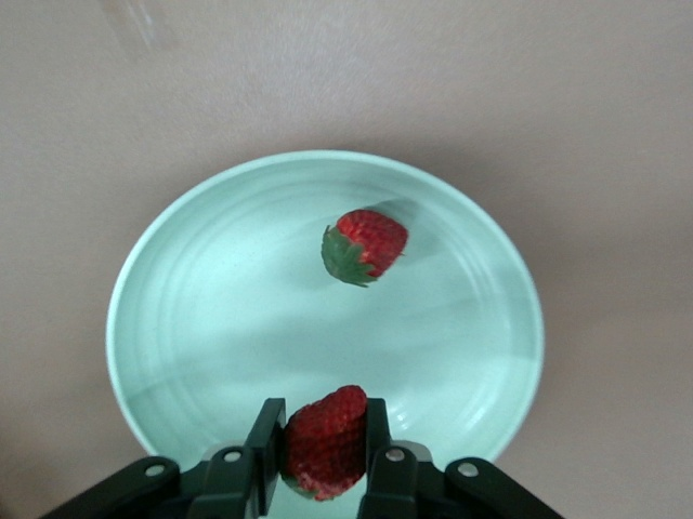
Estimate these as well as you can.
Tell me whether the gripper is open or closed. The gripper is partly open, with its jaws on either side of a strawberry.
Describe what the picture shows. A black gripper has a strawberry between its jaws over a pale green plate, with another strawberry lying on the plate.
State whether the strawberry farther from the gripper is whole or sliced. It looks whole.
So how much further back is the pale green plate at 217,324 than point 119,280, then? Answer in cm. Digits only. 3.4
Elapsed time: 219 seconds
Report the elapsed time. 219 seconds
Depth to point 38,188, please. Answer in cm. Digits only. 18.7
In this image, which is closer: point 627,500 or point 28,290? point 28,290
